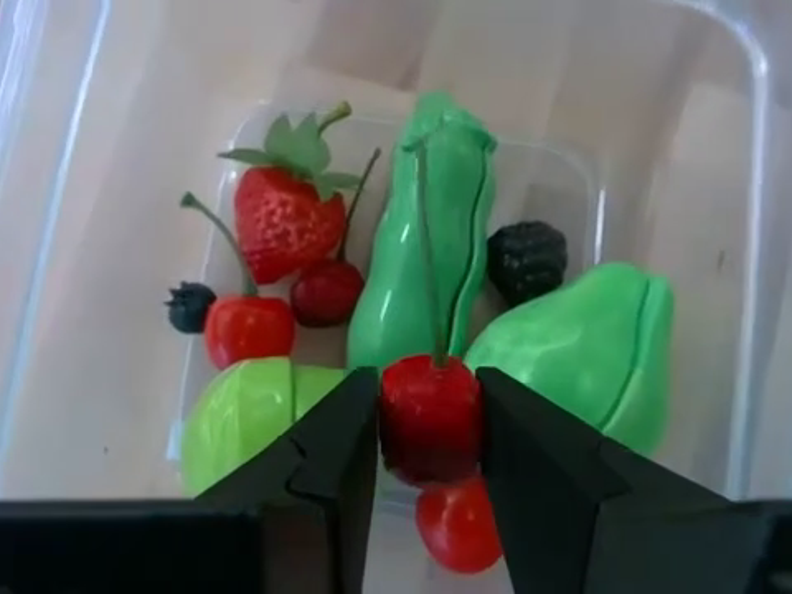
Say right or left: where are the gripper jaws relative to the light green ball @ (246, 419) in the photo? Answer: Right.
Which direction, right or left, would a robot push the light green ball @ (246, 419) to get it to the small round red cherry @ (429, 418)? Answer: Right.
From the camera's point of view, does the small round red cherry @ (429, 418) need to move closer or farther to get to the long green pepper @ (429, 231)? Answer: Farther.
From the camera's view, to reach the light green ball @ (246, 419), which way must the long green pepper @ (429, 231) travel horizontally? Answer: Left.
